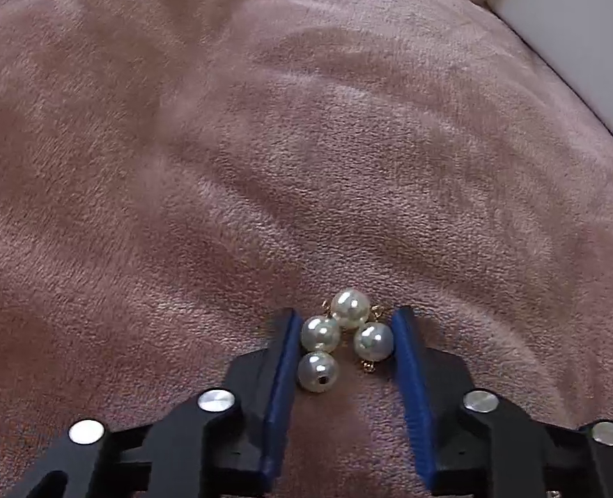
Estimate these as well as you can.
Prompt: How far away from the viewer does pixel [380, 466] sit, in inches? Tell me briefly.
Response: The camera sees pixel [380, 466] at a depth of 3.9 in.

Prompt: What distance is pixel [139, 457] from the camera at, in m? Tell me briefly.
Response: The distance from the camera to pixel [139, 457] is 0.070 m.

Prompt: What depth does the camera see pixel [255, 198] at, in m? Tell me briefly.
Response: In this image, the depth of pixel [255, 198] is roughly 0.133 m.

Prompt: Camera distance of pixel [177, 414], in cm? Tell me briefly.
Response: Pixel [177, 414] sits 7.6 cm from the camera.

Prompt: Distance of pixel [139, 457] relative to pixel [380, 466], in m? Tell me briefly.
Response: The distance separating pixel [380, 466] and pixel [139, 457] is roughly 0.060 m.

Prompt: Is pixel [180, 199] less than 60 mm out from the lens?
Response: nope

